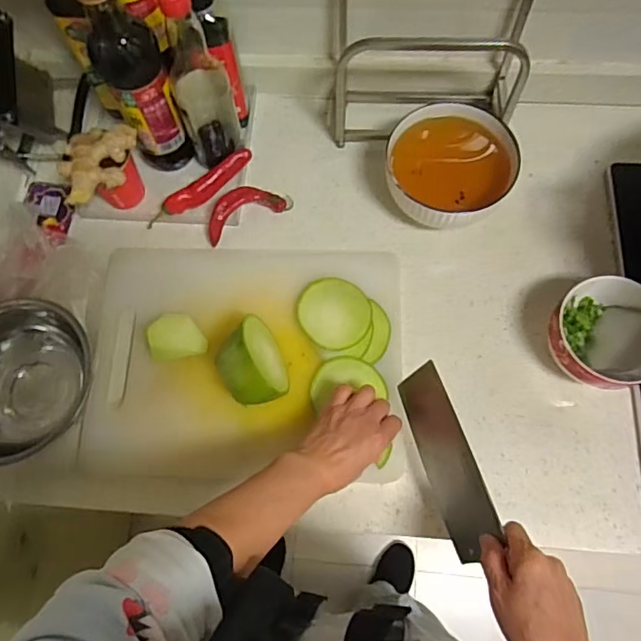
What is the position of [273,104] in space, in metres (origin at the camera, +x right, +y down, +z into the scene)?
(-0.068, -0.311, 0.754)

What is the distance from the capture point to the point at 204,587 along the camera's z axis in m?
0.328

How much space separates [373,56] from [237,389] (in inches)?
19.22

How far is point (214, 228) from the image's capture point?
672 mm

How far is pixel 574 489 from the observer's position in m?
0.574

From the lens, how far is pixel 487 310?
2.118 feet

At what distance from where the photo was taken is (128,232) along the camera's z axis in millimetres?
695

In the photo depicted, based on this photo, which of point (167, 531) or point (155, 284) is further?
point (155, 284)

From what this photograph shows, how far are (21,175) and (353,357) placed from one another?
0.526 metres

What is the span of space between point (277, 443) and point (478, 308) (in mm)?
296

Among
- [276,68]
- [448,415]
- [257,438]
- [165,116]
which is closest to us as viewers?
[448,415]

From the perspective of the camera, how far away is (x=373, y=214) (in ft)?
2.284

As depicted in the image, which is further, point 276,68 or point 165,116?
point 276,68

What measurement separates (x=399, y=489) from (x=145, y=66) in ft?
1.798

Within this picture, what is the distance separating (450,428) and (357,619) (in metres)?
0.184

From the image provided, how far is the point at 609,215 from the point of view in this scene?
0.672 metres

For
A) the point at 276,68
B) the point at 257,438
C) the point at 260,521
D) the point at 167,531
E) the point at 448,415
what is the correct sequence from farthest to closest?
the point at 276,68 → the point at 257,438 → the point at 448,415 → the point at 260,521 → the point at 167,531

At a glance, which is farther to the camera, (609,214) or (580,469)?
(609,214)

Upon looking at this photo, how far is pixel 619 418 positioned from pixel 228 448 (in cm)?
44.6

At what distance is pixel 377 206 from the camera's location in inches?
27.56

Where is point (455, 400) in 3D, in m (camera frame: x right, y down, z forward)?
(0.157, 0.093, 0.602)

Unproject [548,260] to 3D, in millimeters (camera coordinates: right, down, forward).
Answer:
(288, -75, 660)

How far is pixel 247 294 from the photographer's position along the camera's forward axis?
2.169 feet
